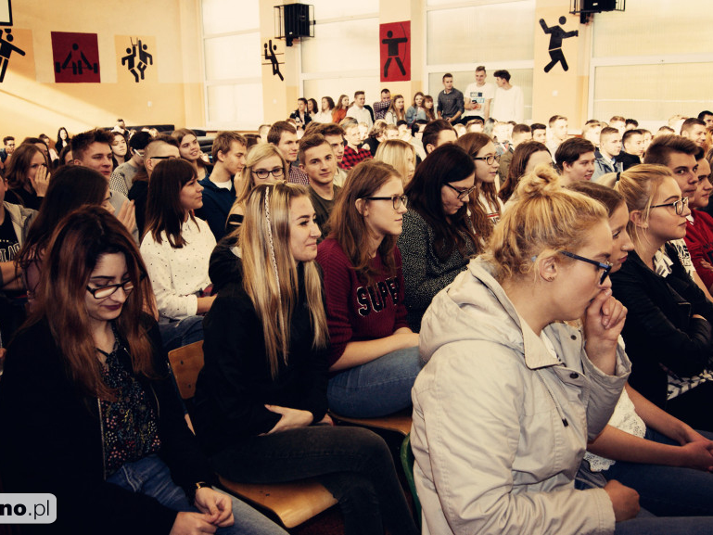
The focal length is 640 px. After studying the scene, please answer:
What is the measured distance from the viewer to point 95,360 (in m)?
1.52

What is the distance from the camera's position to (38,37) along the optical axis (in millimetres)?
13521

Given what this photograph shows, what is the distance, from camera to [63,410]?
55.9 inches

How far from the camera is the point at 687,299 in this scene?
2.46 metres

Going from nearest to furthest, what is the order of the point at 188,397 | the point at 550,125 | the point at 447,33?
the point at 188,397
the point at 550,125
the point at 447,33

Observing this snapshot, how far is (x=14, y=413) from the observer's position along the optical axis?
1.39 m

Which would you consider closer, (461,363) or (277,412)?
(461,363)

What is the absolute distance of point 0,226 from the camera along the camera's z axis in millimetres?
3338

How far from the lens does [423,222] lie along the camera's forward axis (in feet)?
8.85

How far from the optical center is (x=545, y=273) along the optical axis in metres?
1.35

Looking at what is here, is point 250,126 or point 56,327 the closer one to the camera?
point 56,327

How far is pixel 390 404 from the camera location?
205cm

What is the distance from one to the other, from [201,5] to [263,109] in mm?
3412

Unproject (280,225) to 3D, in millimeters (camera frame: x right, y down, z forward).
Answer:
(-228, -125, 1918)

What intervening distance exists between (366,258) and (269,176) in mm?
1343

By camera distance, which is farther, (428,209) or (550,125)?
(550,125)

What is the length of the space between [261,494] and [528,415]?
0.79 meters

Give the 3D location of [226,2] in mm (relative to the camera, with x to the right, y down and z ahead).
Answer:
(-3101, -6328, 15263)

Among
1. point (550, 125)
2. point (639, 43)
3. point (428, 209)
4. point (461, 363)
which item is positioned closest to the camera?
point (461, 363)

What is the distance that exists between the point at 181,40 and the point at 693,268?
15.4 m

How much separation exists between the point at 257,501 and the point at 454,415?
74cm

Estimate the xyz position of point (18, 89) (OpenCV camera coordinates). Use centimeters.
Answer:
(-714, -375, 1341)

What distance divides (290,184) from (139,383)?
763 mm
